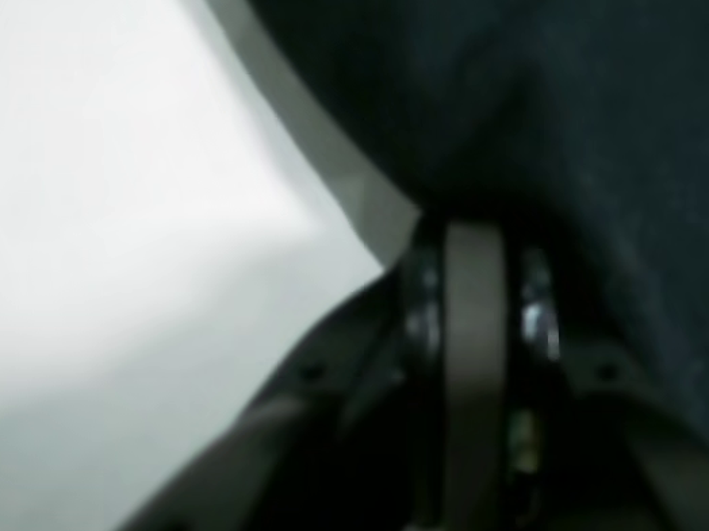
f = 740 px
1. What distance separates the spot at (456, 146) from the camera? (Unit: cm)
11.1 centimetres
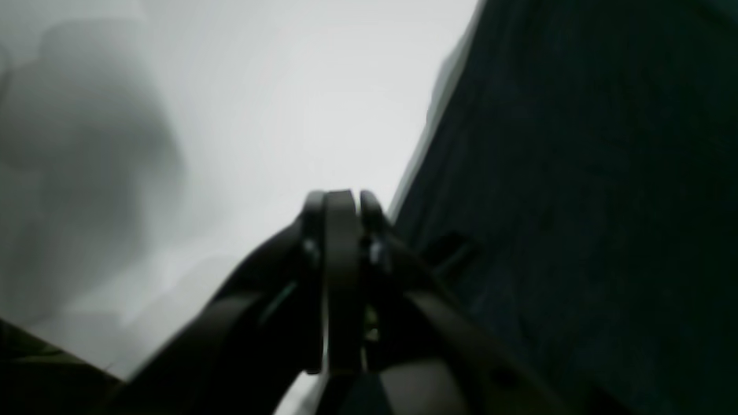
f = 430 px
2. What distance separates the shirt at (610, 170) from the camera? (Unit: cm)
23.5 centimetres
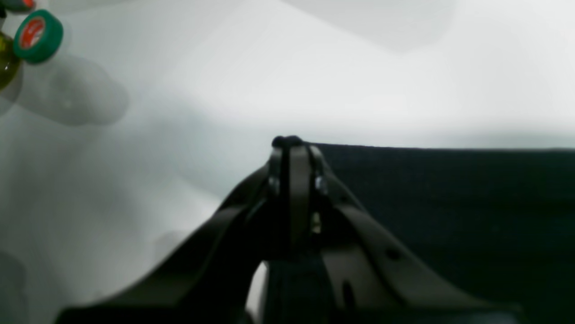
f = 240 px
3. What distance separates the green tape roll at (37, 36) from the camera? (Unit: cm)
25.7 centimetres
